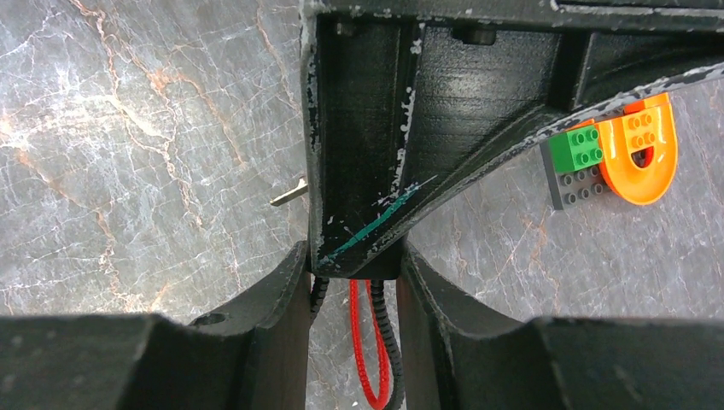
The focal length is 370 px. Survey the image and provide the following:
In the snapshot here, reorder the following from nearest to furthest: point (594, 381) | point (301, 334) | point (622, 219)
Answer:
1. point (594, 381)
2. point (301, 334)
3. point (622, 219)

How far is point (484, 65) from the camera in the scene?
0.085 m

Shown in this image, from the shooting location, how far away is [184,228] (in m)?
0.222

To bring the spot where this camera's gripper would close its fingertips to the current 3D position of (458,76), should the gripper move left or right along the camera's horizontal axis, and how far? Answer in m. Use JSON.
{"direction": "right", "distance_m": 0.025}

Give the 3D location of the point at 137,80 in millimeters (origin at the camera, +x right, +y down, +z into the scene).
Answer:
(-130, -74, 215)

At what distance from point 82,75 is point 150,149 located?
0.053m

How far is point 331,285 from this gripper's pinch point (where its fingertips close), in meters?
0.109

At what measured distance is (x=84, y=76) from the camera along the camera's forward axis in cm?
20.6

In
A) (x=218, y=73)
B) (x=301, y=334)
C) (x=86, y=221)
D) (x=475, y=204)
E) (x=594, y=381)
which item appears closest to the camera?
(x=594, y=381)

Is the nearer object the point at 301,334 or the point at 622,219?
the point at 301,334

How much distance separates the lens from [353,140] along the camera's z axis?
94 mm

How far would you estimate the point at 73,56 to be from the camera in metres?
0.204

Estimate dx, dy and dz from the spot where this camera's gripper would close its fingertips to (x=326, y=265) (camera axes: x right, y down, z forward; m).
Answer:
(-0.009, 0.002, -0.033)

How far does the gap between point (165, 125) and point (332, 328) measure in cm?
16.7

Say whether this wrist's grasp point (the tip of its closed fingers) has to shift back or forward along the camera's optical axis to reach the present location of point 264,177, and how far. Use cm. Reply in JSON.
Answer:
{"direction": "forward", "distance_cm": 8.8}

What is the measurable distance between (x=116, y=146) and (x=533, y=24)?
8.77 inches

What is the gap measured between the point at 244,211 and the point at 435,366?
187 mm

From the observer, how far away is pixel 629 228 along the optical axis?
1.144ft

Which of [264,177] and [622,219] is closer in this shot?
[264,177]

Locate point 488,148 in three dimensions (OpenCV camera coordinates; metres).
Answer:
(0.033, -0.015, 0.095)

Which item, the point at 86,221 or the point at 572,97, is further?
the point at 86,221

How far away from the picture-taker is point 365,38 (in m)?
0.081

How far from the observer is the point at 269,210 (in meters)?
0.238

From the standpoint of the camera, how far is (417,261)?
11.6cm

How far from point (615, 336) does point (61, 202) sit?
25.2cm

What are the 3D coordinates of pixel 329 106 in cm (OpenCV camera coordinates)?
(-0.7, -2.4, 8.8)

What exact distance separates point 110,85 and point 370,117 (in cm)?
19.4
